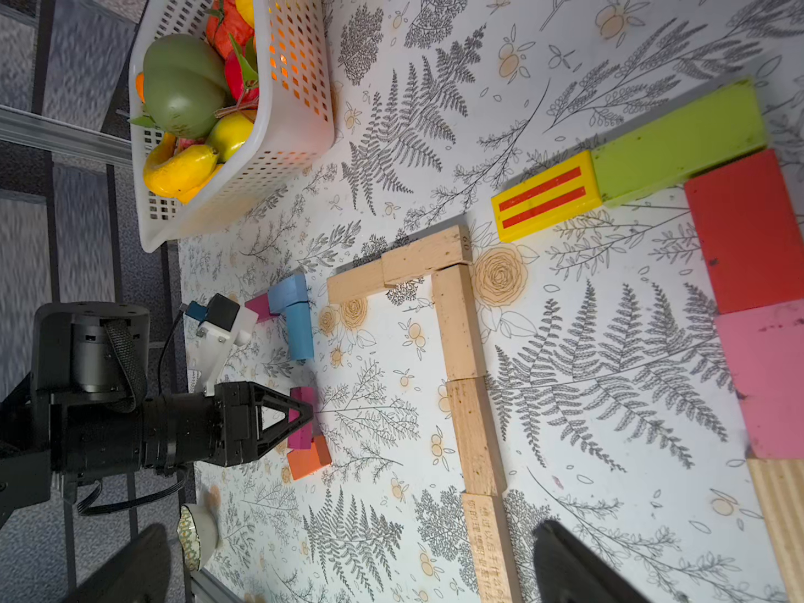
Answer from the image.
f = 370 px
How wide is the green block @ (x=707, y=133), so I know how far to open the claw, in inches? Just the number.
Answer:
1.2
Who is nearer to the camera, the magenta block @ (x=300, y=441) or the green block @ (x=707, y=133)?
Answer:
green block
